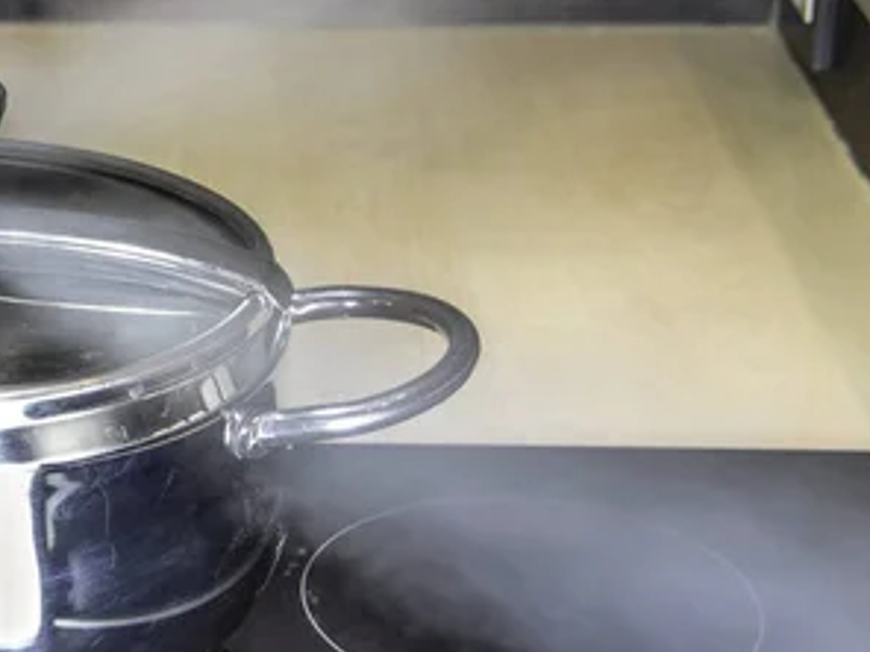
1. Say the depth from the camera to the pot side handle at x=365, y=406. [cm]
About 106.0 cm.
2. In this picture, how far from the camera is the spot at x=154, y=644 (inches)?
It's about 40.9 in away.
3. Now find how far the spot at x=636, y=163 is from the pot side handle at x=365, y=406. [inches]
Approximately 23.6 in.
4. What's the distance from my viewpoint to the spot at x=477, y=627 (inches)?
Around 47.3 in.
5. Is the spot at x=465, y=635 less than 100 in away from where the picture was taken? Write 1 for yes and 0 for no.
1
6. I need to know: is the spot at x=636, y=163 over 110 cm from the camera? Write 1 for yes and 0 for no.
1
